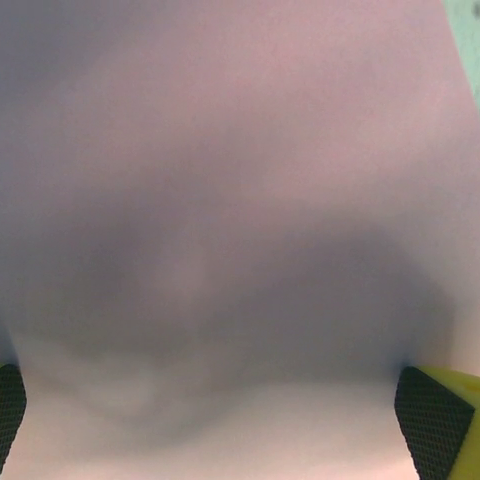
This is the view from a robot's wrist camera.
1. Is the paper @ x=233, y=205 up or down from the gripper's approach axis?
up
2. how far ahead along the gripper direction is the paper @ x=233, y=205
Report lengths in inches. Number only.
0.3
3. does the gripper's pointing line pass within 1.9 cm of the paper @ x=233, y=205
nope
